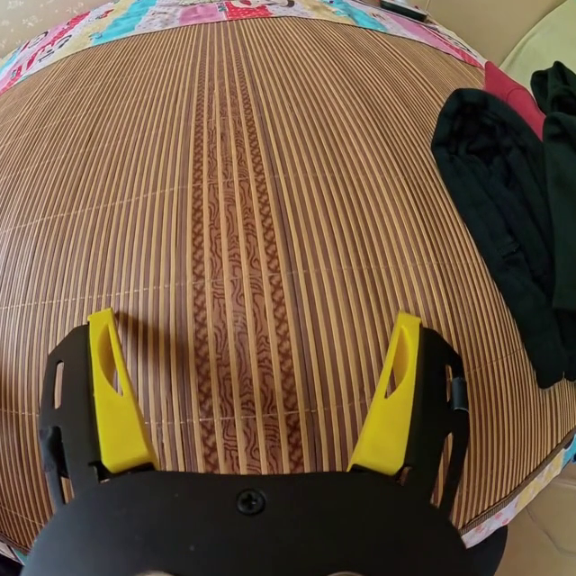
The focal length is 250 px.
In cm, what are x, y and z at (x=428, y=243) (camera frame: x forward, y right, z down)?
(17.1, 10.4, -3.4)

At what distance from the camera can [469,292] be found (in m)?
0.163

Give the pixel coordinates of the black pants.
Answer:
(512, 228)

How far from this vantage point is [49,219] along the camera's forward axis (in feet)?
0.468

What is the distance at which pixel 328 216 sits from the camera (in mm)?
167

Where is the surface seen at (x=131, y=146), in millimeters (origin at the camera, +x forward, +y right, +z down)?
(176, -132, -129)

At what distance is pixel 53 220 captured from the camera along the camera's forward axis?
14.3 centimetres

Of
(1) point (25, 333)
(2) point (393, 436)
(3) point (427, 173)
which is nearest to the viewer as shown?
(2) point (393, 436)

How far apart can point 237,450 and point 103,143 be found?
275 mm

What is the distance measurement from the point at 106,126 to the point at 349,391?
12.39 inches

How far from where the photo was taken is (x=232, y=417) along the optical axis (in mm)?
118

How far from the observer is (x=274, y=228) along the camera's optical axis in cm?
15.9

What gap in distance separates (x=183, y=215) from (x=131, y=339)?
0.087m

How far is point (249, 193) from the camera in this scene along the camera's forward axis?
6.55 inches

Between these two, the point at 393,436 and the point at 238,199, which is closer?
the point at 393,436

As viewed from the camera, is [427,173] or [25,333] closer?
[25,333]

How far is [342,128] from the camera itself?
0.202m

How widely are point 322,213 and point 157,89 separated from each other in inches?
9.68
